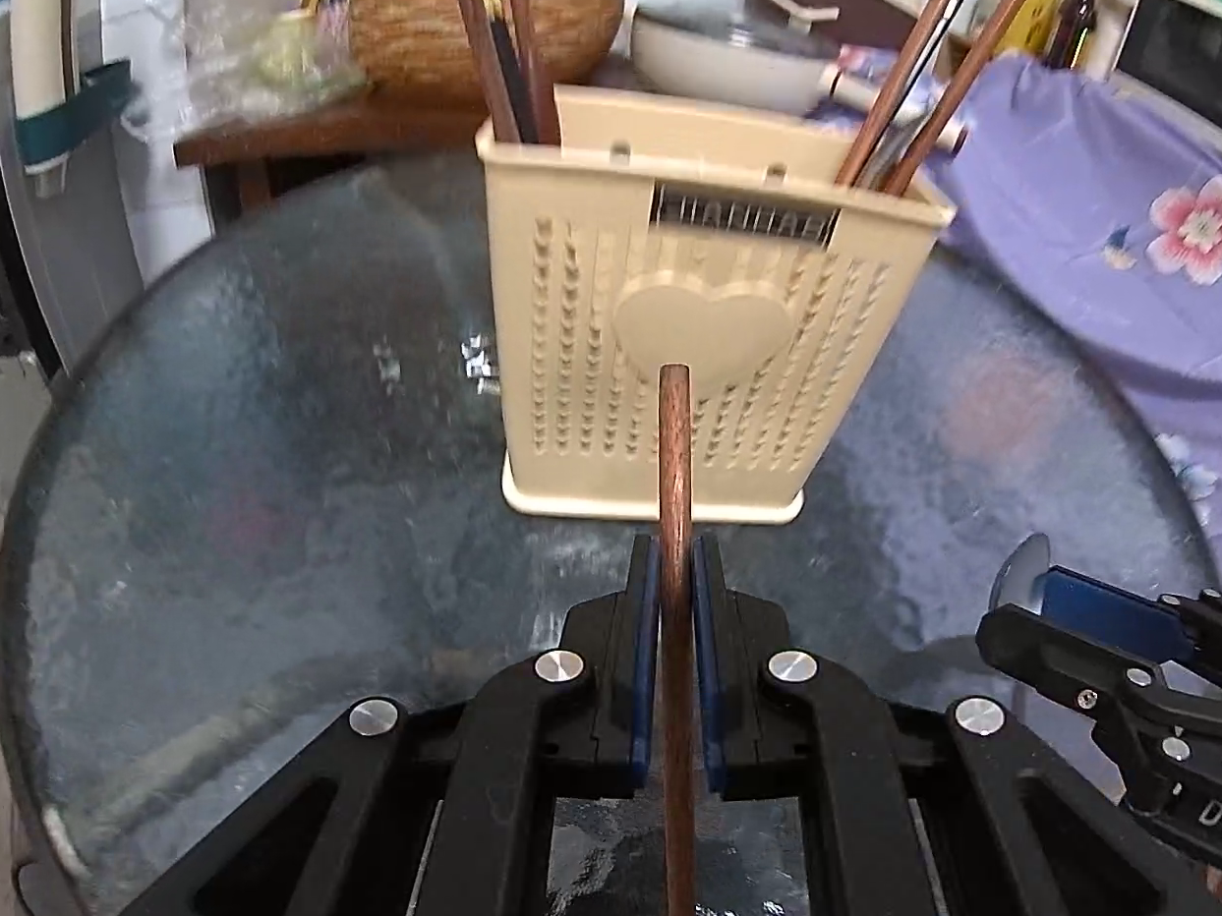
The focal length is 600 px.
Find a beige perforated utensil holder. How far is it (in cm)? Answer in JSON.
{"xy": [680, 323], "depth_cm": 18.5}
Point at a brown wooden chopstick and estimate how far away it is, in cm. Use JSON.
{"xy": [675, 483], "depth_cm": 12.7}
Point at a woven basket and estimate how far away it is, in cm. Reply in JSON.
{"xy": [415, 48], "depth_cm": 57.4}
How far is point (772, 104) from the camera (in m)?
0.683
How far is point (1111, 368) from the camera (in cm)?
57.2
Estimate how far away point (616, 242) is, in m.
0.165
